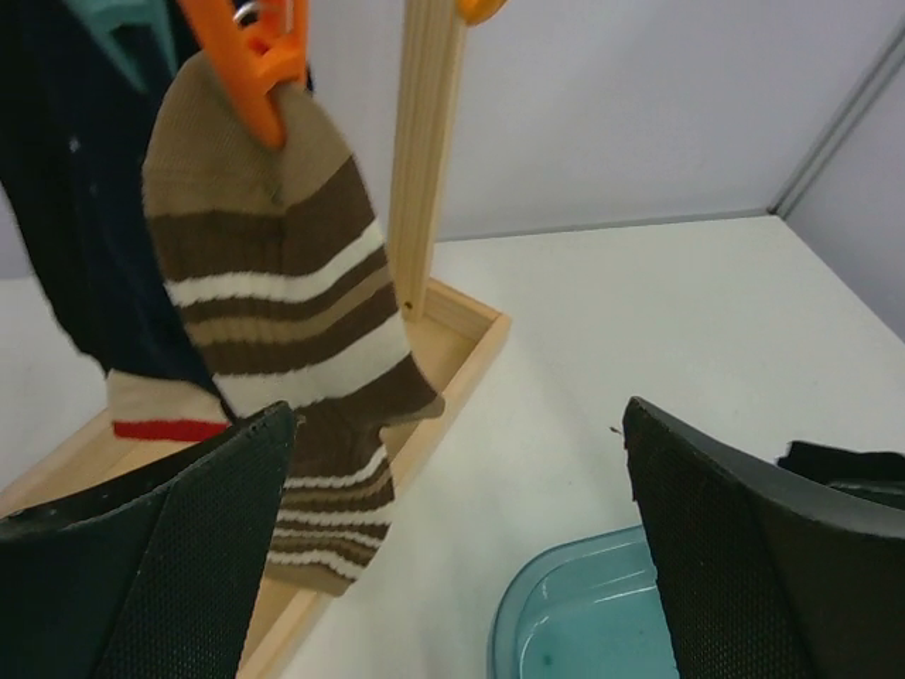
At which pixel can you see an orange clip, and how far away, in inches?
Answer:
(255, 50), 6 inches
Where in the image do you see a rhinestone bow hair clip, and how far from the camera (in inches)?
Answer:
no rhinestone bow hair clip visible
